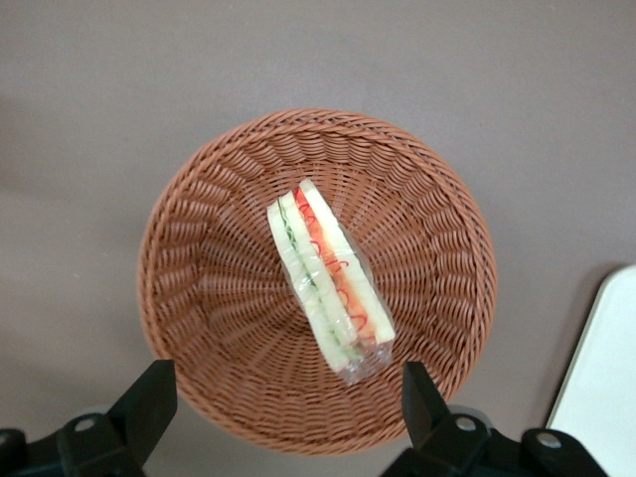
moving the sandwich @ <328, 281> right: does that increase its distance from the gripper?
yes
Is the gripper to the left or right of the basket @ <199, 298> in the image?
right
